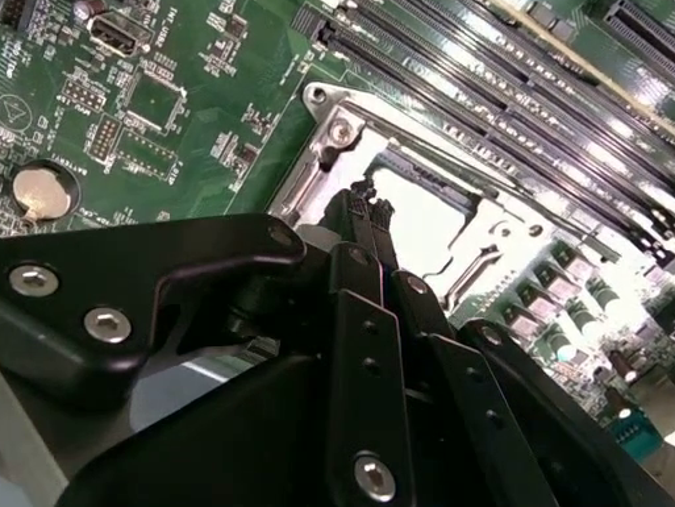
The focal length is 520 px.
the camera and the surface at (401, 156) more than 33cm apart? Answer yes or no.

No.

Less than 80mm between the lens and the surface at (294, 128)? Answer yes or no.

No.

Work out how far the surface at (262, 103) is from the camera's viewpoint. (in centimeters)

Roughly 17.0cm.

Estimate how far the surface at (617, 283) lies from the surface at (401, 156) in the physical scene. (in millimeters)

Around 104mm.

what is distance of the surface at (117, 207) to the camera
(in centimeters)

The camera is 18.7cm from the surface at (117, 207).

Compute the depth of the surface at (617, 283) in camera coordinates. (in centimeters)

It's 20.9cm away.

